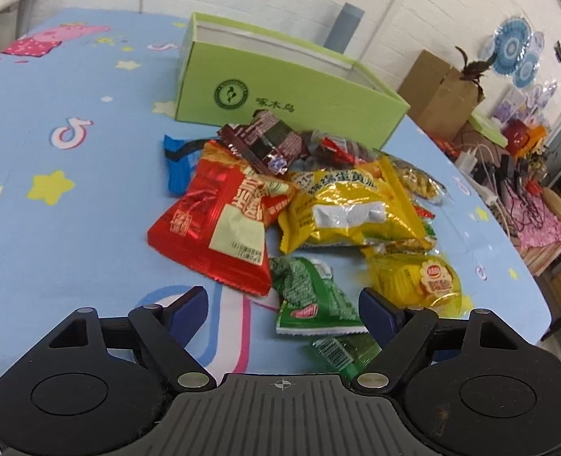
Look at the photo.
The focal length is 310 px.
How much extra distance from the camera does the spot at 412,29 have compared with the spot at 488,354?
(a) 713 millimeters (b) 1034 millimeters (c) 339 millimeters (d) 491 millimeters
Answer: (a) 713 millimeters
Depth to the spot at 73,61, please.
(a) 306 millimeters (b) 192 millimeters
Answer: (a) 306 millimeters
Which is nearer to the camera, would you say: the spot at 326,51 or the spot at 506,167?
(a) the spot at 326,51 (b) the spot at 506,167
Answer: (a) the spot at 326,51
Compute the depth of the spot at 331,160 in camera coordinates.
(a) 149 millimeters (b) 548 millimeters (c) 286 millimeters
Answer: (c) 286 millimeters
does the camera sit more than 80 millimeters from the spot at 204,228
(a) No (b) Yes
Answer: (b) Yes
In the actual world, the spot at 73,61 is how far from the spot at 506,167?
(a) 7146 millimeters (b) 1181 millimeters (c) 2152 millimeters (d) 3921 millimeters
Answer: (b) 1181 millimeters
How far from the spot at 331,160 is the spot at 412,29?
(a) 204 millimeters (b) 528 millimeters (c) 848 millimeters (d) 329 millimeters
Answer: (c) 848 millimeters
